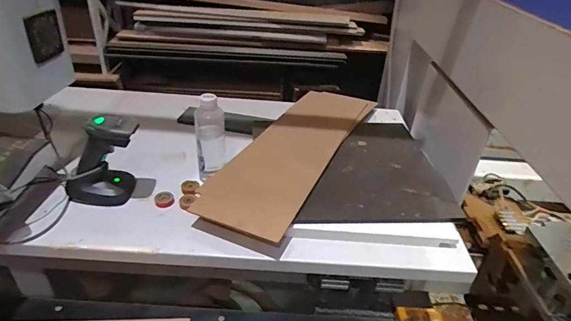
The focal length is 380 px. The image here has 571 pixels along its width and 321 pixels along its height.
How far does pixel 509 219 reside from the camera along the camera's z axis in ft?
3.316

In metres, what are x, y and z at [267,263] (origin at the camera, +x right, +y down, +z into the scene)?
(-0.031, 0.177, 0.654)

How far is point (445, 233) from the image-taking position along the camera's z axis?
0.701m

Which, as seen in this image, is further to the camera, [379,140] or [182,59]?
[182,59]

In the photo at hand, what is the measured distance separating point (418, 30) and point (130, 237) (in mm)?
910

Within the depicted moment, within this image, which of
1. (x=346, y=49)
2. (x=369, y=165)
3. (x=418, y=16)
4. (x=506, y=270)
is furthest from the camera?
(x=346, y=49)

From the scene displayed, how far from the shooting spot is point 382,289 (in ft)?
2.262

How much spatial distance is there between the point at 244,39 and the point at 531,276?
1.552 metres

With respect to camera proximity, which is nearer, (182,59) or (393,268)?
(393,268)

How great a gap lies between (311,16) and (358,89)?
0.436 meters

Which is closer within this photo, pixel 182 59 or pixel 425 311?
pixel 425 311

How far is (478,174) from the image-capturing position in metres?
1.184

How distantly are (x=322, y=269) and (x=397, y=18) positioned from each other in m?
0.824

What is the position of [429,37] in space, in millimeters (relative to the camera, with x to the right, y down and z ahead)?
(397, -338, 1050)

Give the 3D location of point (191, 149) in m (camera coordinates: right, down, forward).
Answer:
(-0.227, -0.027, 0.920)

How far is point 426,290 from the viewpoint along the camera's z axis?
1.073 meters

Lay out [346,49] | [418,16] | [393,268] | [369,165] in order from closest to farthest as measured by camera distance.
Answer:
[393,268], [369,165], [418,16], [346,49]

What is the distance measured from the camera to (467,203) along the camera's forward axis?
108.2cm

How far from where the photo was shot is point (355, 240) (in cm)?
69.4

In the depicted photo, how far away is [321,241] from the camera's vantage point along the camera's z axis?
0.689 m

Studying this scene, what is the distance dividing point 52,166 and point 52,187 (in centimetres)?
4.3

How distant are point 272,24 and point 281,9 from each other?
0.287ft

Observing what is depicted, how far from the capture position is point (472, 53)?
733 millimetres
